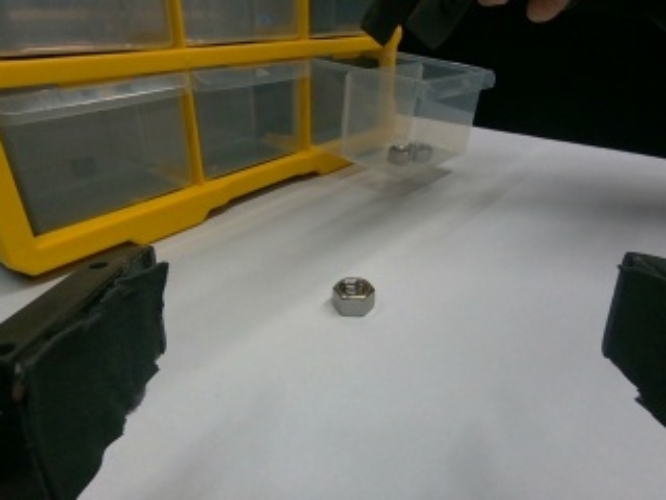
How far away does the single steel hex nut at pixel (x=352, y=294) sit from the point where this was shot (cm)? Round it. About 25 centimetres
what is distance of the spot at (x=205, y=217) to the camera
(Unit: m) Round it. About 0.34 metres
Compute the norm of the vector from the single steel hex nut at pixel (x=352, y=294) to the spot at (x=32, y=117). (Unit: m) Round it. About 0.19 metres
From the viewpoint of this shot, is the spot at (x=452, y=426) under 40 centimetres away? Yes
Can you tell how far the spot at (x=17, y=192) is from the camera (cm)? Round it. About 24 centimetres
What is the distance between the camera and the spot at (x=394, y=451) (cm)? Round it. About 17 centimetres
